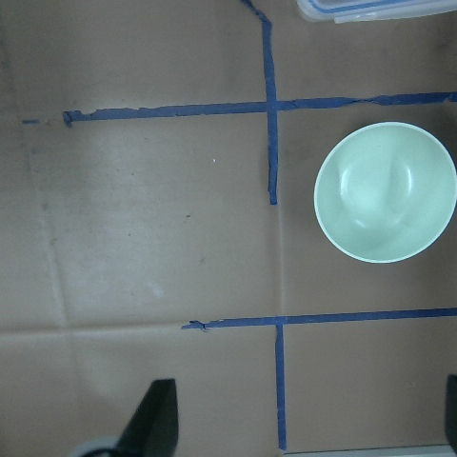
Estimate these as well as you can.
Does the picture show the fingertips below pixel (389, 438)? no
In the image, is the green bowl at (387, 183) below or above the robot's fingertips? above
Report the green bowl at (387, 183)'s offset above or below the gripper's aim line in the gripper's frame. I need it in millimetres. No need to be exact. up: 77
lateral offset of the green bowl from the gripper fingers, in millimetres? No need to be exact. right: 102
